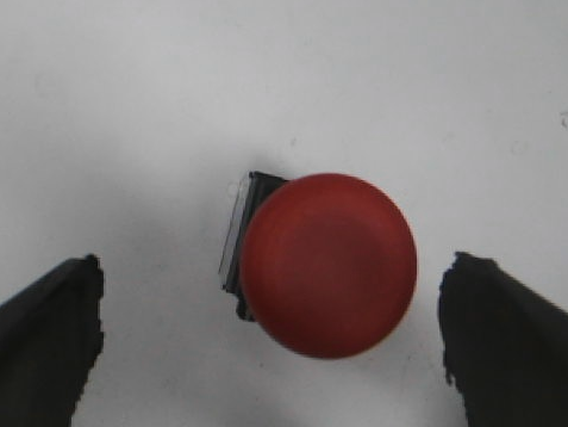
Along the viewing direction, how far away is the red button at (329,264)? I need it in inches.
I'd estimate 4.9in.
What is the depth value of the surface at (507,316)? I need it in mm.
The camera is 95mm from the surface at (507,316).
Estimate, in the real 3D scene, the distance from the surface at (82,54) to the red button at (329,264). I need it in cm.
The distance is about 11.4cm.
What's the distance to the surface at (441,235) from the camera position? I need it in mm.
It's roughly 212mm from the lens.
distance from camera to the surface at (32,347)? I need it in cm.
It's roughly 8.8cm from the lens.
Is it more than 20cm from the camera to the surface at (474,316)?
nope
